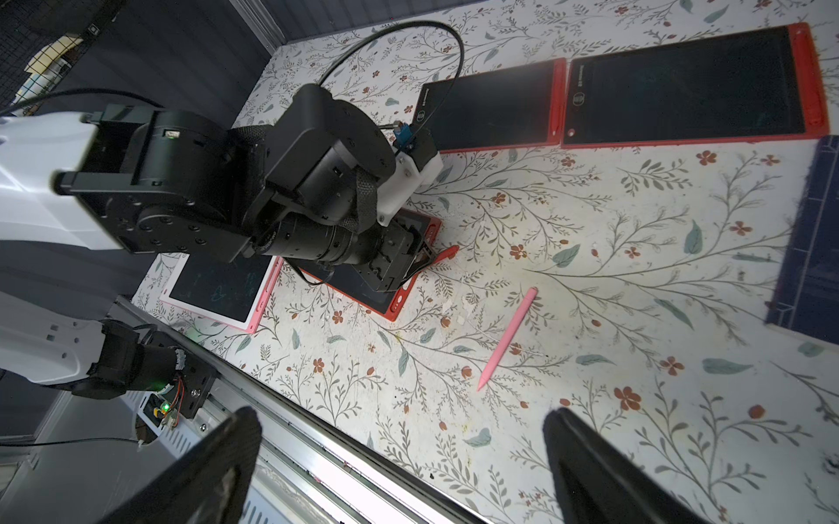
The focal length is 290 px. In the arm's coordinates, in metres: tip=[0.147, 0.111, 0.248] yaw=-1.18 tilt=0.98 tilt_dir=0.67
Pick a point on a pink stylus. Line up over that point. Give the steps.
Pink stylus: pixel (520, 315)
Where the gripper would land: (497, 419)
Gap right in the picture ~ 0.036 m
Gap up in the picture ~ 0.095 m
Picture right, in the arm's axes = (cos(yaw), sin(yaw)) = (cos(-1.18), sin(-1.18)) = (0.381, -0.925)
Picture up, in the arm's axes = (-sin(yaw), cos(yaw)) = (0.925, 0.381)
Move = gap right * picture right + gap up * picture up = 0.036 * (0.381, -0.925) + 0.095 * (0.925, 0.381) = (0.102, 0.003) m
New position = tip + move = (0.147, 0.111) + (0.102, 0.003) = (0.249, 0.114) m
Length of the move = sqrt(0.102**2 + 0.003**2) = 0.102 m
Lined up before the move (within 0.02 m)? 0.102 >= 0.02, so no
